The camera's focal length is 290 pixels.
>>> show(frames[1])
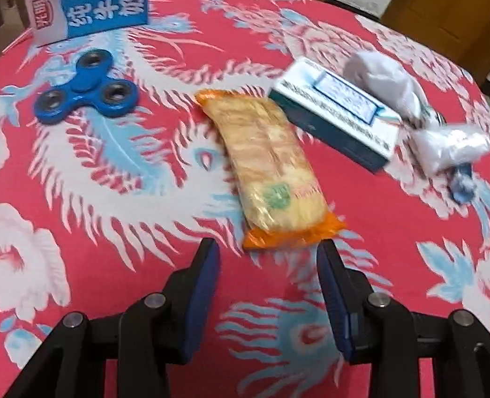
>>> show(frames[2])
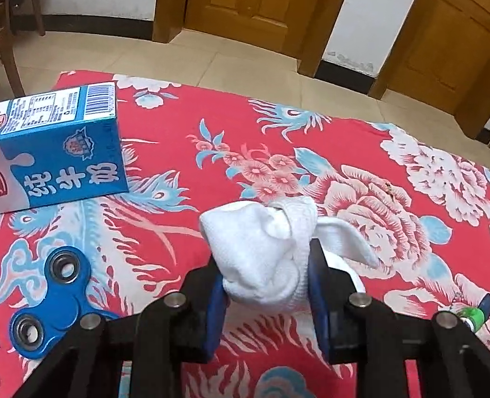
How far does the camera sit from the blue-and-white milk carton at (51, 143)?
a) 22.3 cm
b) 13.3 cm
b
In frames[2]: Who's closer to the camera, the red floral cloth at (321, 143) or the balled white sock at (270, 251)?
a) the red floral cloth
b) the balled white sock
b
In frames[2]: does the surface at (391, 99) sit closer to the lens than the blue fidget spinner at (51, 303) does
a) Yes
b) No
b
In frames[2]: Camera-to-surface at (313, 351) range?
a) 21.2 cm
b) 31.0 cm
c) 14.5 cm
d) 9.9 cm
c
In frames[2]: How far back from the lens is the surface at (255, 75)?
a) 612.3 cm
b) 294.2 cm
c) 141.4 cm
c
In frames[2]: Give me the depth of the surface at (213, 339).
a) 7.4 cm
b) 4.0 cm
a
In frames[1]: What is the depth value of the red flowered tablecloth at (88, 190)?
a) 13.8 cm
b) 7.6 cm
a
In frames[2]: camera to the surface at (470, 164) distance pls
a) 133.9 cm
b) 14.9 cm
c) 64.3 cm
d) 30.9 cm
d
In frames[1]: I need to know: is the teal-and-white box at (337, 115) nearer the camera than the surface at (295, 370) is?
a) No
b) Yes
a
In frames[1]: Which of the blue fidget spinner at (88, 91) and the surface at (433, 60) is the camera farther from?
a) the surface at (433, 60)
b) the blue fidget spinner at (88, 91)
a
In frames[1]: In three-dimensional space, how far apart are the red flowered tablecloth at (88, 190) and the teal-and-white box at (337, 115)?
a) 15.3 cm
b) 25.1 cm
a
